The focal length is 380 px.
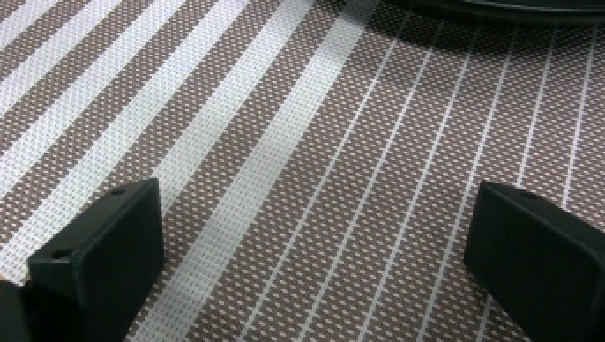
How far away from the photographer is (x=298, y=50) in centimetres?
13.8

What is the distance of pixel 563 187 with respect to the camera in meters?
0.115

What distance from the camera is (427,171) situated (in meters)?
0.116

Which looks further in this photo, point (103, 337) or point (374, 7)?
point (374, 7)

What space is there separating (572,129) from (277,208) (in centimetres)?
9.6

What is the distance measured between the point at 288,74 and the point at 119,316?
0.303 feet

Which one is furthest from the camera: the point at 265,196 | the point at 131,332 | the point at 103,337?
the point at 265,196

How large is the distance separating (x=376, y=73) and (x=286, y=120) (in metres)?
0.037

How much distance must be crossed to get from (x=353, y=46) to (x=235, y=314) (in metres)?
0.099

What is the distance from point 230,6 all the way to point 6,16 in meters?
0.086

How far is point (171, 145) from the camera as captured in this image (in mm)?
116

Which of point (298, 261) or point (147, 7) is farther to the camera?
point (147, 7)

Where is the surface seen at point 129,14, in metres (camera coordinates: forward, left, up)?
(0.144, 0.066, 0.060)

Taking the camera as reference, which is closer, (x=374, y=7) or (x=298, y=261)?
(x=298, y=261)

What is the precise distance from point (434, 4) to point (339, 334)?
0.100m

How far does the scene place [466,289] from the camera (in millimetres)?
99

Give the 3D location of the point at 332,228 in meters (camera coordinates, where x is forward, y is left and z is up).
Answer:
(0.105, -0.008, -0.016)

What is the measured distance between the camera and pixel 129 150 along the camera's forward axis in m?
0.114

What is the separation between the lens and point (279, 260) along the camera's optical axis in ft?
0.328

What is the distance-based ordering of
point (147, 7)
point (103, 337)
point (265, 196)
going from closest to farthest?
1. point (103, 337)
2. point (265, 196)
3. point (147, 7)

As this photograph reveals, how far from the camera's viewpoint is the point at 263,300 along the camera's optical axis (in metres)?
0.095

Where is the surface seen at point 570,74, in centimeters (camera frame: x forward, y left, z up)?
(13.8, -9.1, 3.3)

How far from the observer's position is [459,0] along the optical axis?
0.388 feet
